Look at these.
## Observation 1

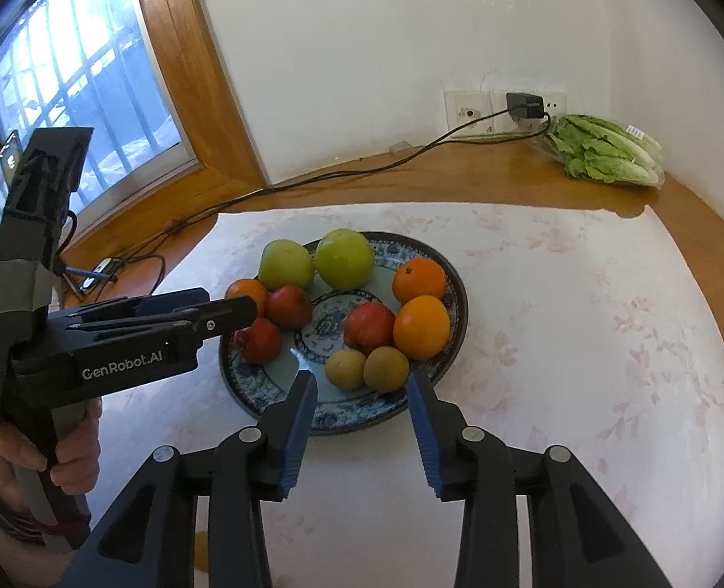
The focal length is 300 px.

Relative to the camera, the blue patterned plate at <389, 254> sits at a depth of 24 cm.
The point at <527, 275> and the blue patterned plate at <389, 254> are 11 cm apart.
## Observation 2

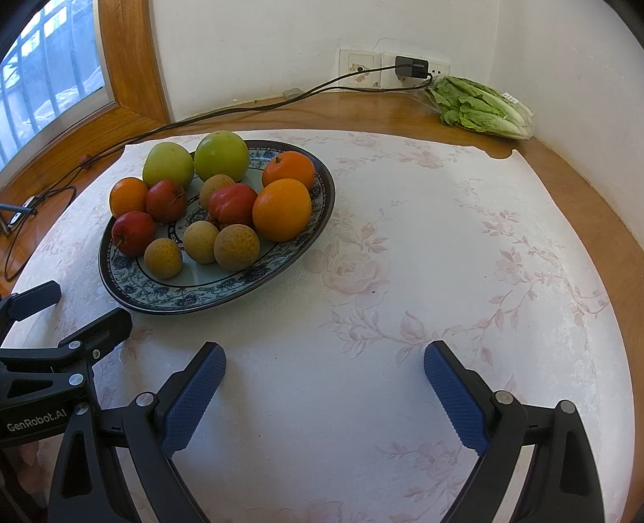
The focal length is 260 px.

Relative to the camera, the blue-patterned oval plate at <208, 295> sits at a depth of 12 cm.
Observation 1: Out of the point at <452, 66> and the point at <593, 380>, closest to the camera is the point at <593, 380>.
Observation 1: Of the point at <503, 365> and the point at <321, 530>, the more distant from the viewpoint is the point at <503, 365>.
